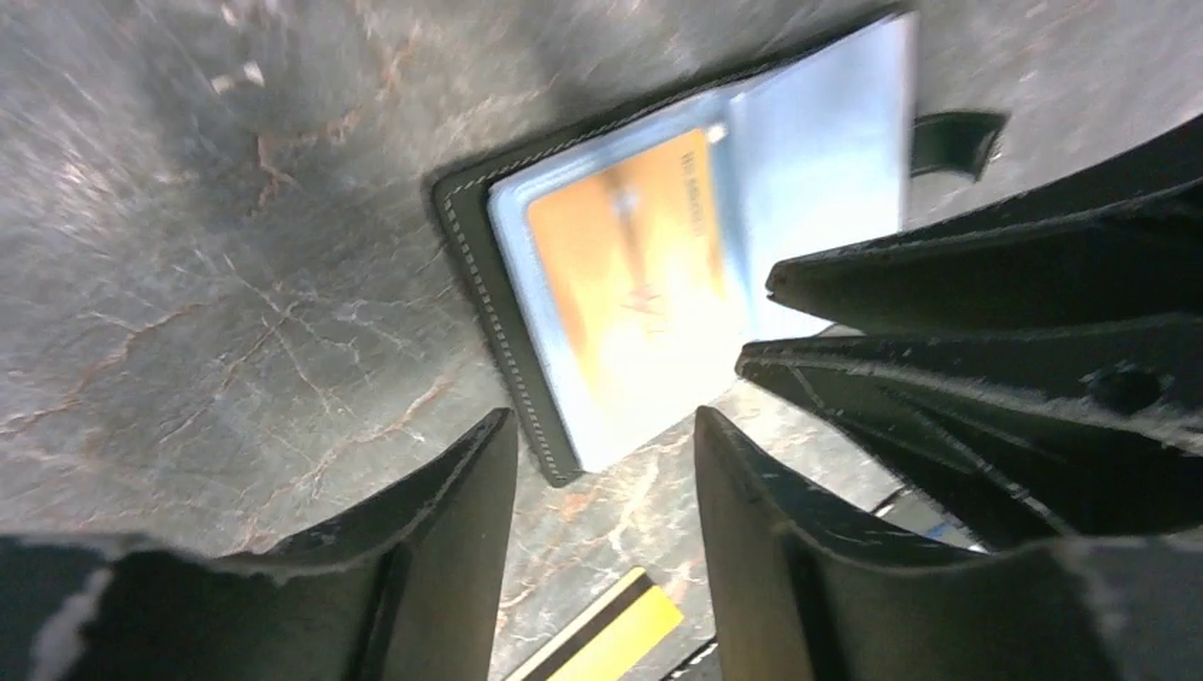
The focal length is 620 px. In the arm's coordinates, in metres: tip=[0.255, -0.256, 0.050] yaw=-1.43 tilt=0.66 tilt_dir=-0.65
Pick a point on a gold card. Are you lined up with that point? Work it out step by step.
Gold card: at (624, 227)
Spot straight below the gripper: (556, 374)
Error right in the picture ~ 0.021 m
Error up in the picture ~ 0.039 m
Picture right, in the arm's axes = (cos(yaw), sin(yaw)) = (cos(-1.43), sin(-1.43)) = (0.140, -0.990)
Picture up, in the arm's axes = (-sin(yaw), cos(yaw)) = (0.990, 0.140)
Move = error right * picture right + error up * picture up = 0.021 * (0.140, -0.990) + 0.039 * (0.990, 0.140) = (0.042, -0.015) m
Goal = tip + move = (0.255, -0.256) + (0.042, -0.015) = (0.297, -0.271) m
Length of the move = sqrt(0.042**2 + (-0.015)**2) = 0.045 m
Lined up (within 0.02 m)? 0.045 >= 0.02, so no
